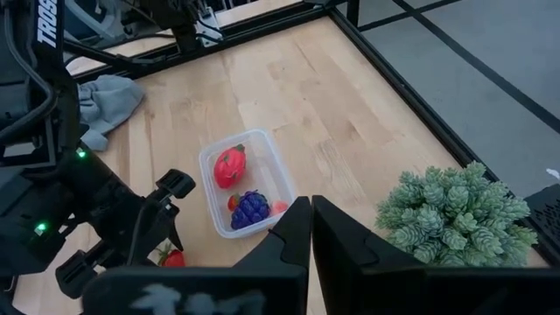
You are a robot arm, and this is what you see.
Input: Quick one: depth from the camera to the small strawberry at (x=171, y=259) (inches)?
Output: 15.7 in
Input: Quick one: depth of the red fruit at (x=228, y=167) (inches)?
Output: 17.9 in
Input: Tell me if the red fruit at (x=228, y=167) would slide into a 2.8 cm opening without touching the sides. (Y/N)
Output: N
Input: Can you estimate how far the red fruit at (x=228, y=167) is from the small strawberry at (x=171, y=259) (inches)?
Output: 6.2 in
